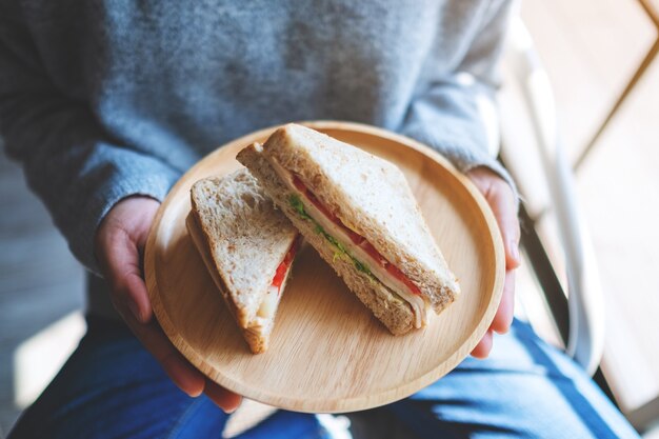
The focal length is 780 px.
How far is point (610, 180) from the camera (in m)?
0.74
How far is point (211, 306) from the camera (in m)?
0.53
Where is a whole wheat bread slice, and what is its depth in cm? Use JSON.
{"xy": [361, 202], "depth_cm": 51.7}
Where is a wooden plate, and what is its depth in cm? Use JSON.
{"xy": [318, 299], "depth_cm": 53.7}
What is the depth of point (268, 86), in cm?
61.4
